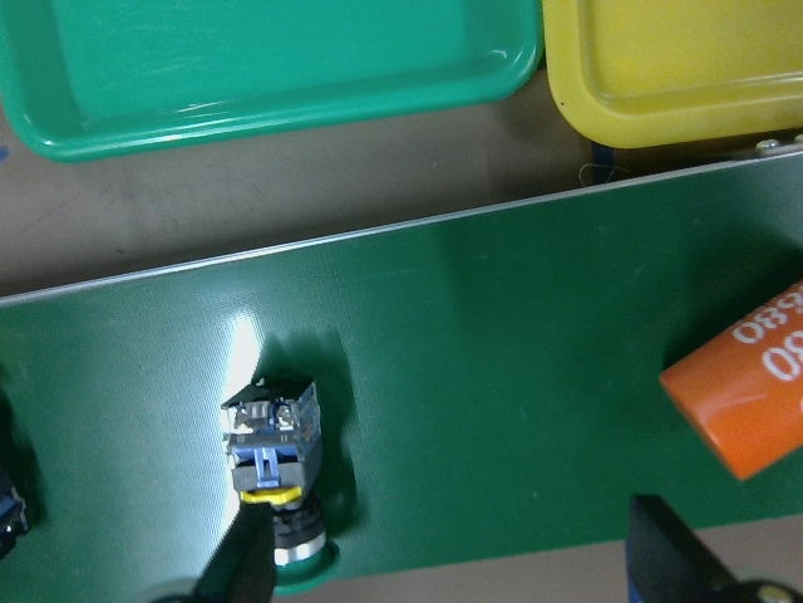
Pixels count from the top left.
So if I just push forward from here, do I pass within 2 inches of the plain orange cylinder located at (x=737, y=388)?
no
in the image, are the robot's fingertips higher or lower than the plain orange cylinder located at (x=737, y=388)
lower
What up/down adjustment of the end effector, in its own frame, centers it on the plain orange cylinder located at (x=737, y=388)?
up by 0.9 inches
